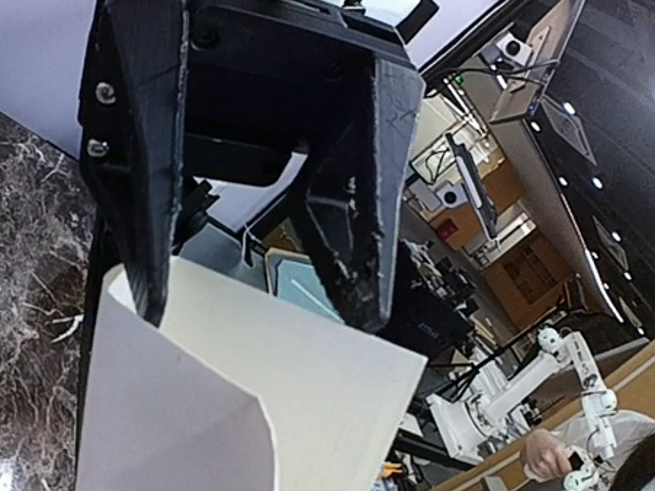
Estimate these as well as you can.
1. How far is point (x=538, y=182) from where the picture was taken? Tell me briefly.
Looking through the camera, point (x=538, y=182) is about 217.4 inches away.
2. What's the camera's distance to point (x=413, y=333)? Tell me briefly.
The camera depth at point (x=413, y=333) is 149.4 inches.
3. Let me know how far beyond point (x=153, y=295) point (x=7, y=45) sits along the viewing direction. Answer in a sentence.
Compared with point (x=153, y=295), point (x=7, y=45) is farther from the lens by 17.3 inches.
